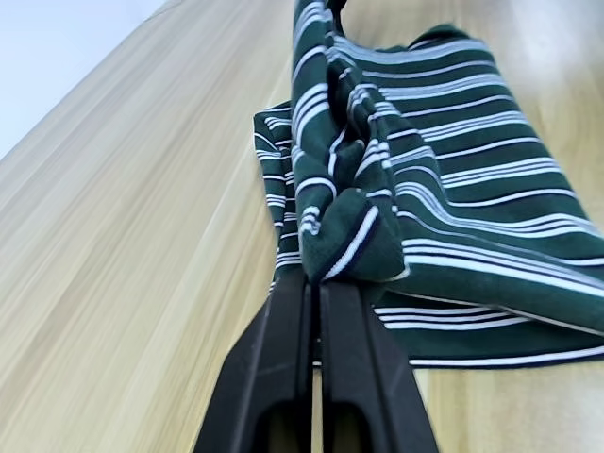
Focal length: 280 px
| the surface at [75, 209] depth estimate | 33.6cm |
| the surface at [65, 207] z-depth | 34.7cm |
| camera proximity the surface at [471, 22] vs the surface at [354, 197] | the surface at [354, 197] |
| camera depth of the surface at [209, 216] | 25.0cm |
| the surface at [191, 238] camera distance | 24.2cm |
